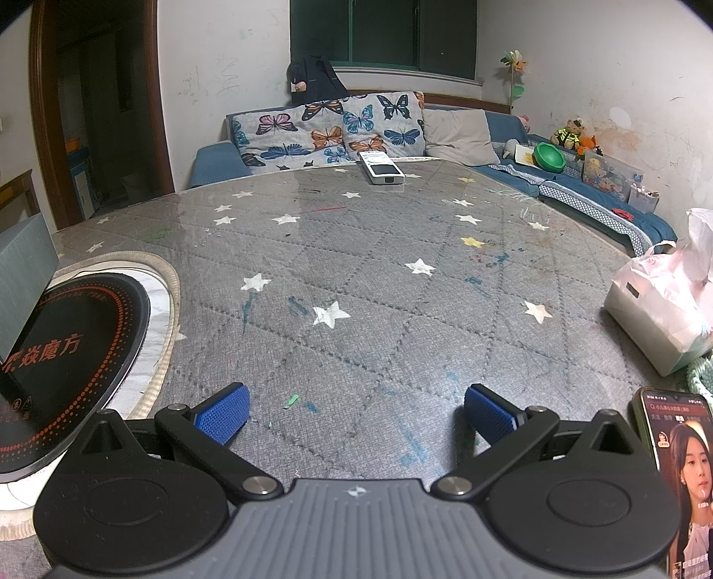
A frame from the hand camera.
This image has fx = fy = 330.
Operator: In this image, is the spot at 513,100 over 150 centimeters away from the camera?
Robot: yes
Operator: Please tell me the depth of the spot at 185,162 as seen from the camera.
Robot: The spot at 185,162 sits about 164 centimeters away.
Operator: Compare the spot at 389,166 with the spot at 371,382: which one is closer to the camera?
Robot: The spot at 371,382 sits closer.
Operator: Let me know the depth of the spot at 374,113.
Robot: Looks like 169 centimeters.
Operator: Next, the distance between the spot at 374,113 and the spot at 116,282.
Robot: About 184 centimeters.
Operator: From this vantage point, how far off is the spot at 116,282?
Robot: 26 centimeters from the camera.
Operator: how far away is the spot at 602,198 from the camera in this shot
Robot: The depth is 155 centimeters.
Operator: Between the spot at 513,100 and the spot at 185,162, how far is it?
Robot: 270 centimeters
